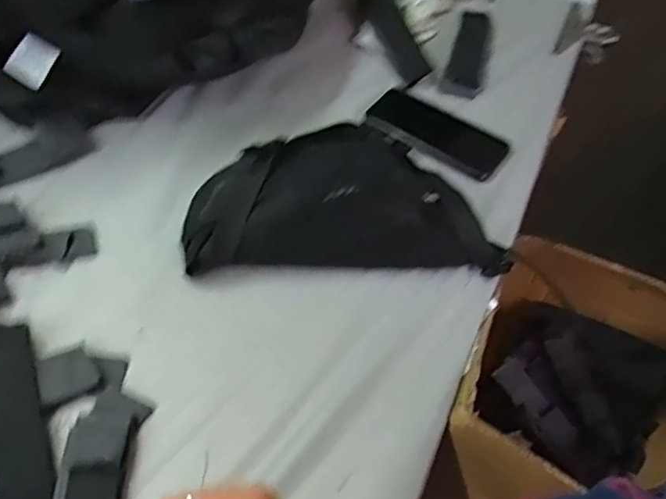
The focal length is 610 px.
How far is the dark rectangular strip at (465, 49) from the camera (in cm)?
77.3
